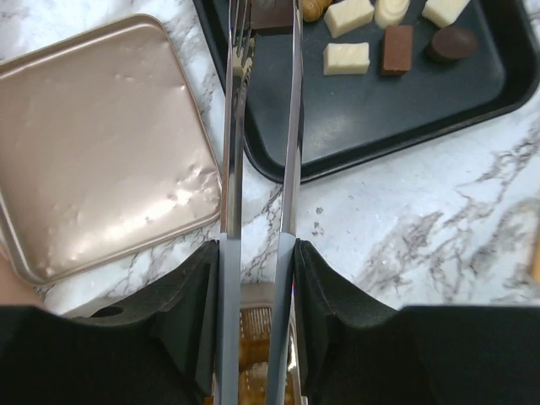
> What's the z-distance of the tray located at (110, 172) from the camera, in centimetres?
28 centimetres
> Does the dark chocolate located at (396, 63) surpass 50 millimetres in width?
no
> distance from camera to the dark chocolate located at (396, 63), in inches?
10 inches
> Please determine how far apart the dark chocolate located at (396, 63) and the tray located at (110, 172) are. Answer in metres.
0.25 metres
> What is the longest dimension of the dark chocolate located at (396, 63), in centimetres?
4 centimetres
